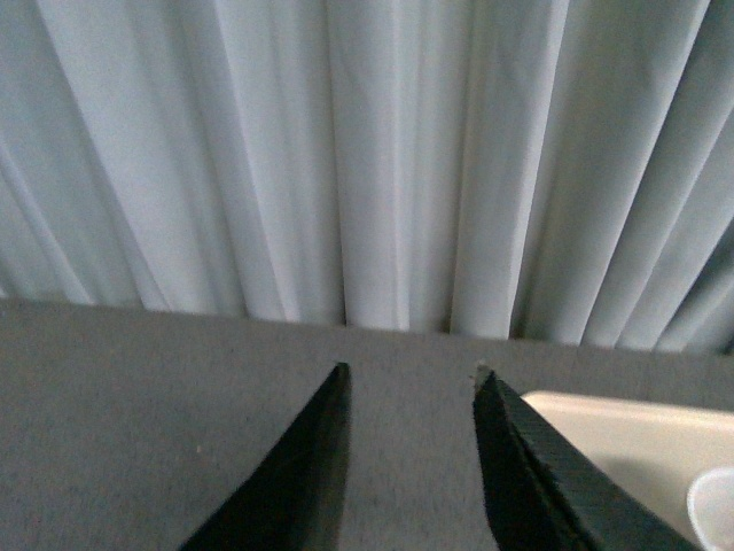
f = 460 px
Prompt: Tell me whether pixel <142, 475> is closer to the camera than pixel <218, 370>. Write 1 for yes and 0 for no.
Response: 1

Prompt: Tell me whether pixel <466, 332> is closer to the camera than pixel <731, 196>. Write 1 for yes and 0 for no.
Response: 0

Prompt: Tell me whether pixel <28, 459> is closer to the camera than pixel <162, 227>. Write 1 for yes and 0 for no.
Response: 1

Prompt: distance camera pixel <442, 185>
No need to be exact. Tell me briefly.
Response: 47 cm from the camera.

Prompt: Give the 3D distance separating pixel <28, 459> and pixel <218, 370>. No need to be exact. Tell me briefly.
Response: Just about 18 cm.

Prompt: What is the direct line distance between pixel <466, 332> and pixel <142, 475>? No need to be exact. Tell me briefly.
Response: Roughly 37 cm in a straight line.

